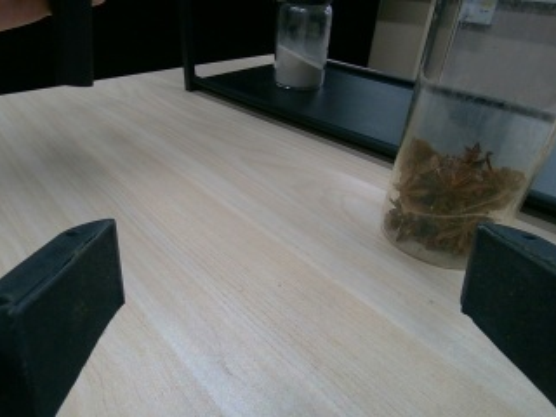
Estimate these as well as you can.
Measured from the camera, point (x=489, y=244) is 9 centimetres away.
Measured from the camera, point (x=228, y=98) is 42 centimetres away.
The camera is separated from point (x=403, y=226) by 21 centimetres.
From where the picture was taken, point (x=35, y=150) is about 29 centimetres away.
